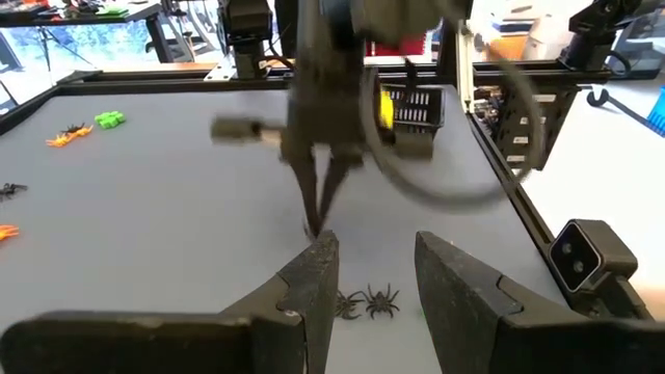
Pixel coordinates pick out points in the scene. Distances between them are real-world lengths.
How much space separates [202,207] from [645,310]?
386 mm

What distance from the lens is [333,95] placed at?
0.746 feet

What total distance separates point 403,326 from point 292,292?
8.53 inches

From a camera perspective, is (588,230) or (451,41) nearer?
(588,230)

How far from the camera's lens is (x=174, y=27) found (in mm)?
2133

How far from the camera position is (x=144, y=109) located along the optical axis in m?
0.571

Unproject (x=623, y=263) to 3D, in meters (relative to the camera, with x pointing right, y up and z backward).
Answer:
(0.198, -0.050, -0.229)

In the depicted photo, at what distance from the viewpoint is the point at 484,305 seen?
6.1 centimetres

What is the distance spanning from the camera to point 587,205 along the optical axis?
1.508m

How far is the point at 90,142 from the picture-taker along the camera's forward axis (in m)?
0.491

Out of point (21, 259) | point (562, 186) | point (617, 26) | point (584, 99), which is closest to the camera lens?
point (21, 259)

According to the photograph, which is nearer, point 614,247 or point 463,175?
point 614,247

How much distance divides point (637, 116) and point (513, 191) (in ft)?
8.268

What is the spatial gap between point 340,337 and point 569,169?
75.60 inches

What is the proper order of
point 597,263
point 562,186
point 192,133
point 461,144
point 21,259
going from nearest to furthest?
1. point 597,263
2. point 21,259
3. point 461,144
4. point 192,133
5. point 562,186

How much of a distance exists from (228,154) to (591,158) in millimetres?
2036

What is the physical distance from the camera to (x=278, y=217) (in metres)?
0.355

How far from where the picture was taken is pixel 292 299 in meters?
0.063

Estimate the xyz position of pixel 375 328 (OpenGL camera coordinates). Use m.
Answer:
(0.031, -0.105, -0.255)

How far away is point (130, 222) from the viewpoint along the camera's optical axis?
355 millimetres

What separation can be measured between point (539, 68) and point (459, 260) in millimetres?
681

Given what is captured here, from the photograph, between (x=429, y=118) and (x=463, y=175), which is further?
(x=429, y=118)

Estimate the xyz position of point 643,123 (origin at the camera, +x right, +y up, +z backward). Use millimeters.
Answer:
(1932, 421, -2087)
